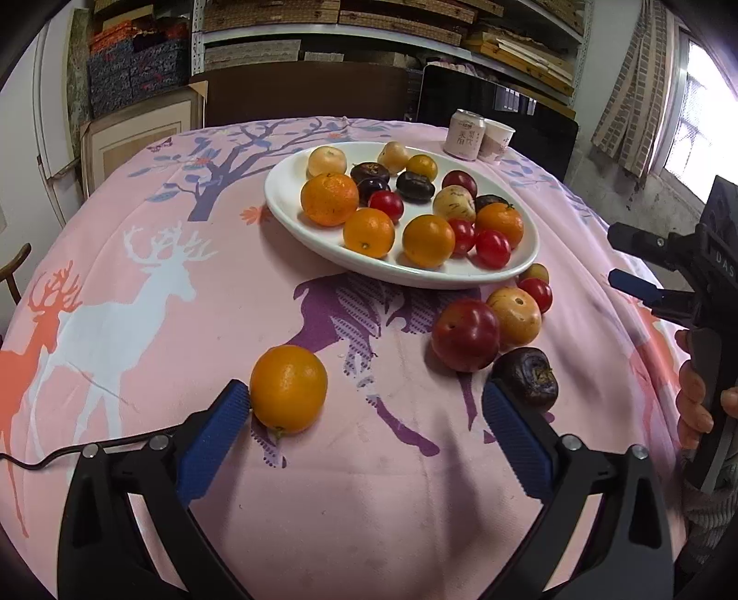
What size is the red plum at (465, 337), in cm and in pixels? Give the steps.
Real size ≈ 4.0 cm
Endpoints: (465, 299), (465, 372)
Apparent size = 372 - 299 = 73 px
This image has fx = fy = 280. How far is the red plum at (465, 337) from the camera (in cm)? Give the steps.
Distance = focal length * real size / apparent size = 280 * 4.0 / 73 = 15.3 cm
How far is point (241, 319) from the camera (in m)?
0.166
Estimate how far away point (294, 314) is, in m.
0.175
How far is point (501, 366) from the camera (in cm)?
14.7
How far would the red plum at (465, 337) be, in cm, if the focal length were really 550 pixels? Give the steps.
Distance = focal length * real size / apparent size = 550 * 4.0 / 73 = 30.1 cm
